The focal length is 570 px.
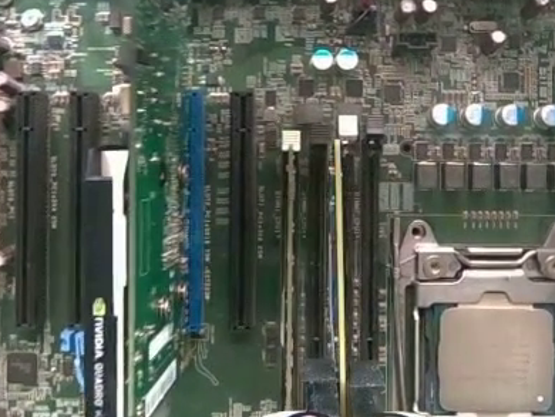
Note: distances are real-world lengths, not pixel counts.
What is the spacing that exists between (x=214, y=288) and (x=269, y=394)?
0.047 metres

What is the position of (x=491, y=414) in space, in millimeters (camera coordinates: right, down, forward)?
(81, 78, 213)

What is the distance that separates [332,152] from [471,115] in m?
0.054

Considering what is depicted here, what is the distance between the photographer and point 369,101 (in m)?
0.216

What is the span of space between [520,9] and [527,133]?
0.159 feet

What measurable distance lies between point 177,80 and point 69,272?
0.086 metres

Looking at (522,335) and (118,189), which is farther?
(522,335)

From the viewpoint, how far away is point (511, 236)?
0.706 feet

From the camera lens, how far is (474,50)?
0.212 m

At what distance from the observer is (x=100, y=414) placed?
15.7 centimetres

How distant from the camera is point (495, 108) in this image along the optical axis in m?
0.213

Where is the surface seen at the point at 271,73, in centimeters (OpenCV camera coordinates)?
(-0.2, -5.3, 21.7)

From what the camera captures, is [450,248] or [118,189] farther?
[450,248]

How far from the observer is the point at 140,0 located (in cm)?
14.9

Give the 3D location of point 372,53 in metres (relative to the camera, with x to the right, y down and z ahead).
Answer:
(0.037, -0.060, 0.215)

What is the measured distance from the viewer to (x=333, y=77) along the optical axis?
0.216 metres

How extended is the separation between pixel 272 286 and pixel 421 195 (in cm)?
6.8

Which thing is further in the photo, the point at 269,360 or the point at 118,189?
the point at 269,360

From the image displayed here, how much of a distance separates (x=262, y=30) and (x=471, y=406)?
0.539 ft

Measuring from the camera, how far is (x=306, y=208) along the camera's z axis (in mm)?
217

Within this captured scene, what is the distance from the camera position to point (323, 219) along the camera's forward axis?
21.5 cm
